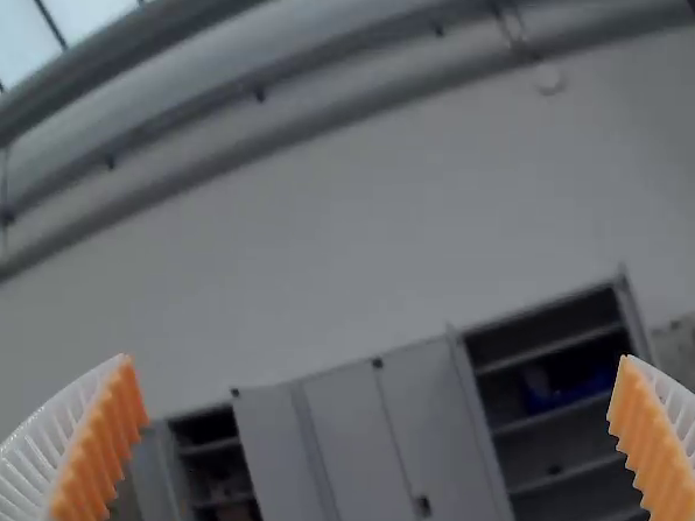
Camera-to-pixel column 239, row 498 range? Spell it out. three hundred eighty-six centimetres
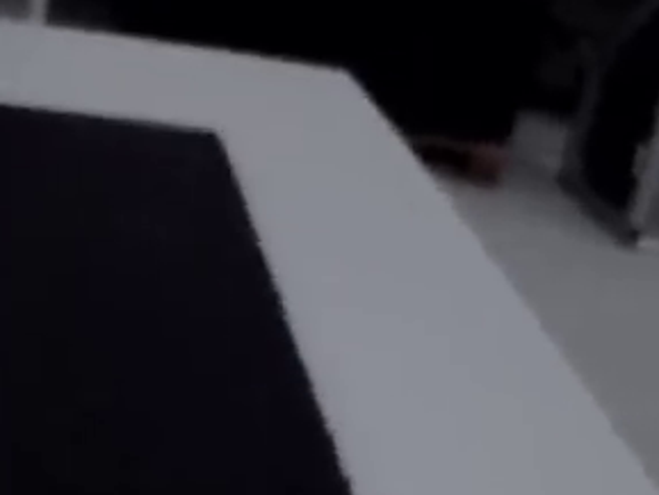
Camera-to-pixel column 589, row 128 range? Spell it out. three hundred fifty-three centimetres
